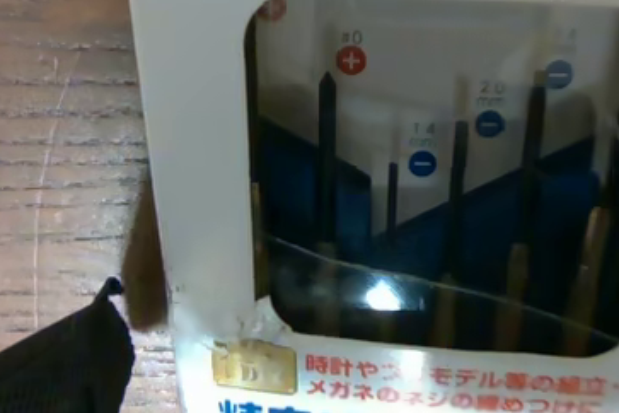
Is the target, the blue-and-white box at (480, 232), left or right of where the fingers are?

Right

